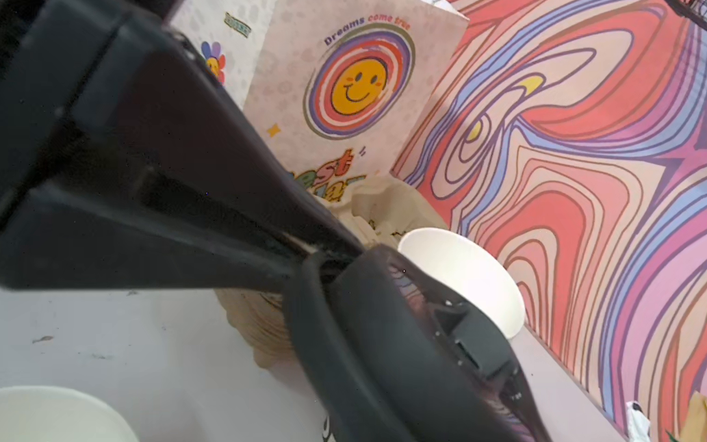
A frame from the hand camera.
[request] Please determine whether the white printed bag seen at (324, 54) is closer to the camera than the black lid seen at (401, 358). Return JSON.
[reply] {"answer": false}
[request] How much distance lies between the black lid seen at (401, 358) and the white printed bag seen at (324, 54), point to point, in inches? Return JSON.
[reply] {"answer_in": 12.8}
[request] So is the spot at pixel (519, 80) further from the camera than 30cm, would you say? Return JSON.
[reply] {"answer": true}
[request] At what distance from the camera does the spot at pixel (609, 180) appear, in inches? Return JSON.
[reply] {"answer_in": 21.0}
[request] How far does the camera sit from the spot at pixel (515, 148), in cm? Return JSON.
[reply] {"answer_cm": 62.9}
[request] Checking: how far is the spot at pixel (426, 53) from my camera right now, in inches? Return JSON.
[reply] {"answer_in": 17.5}
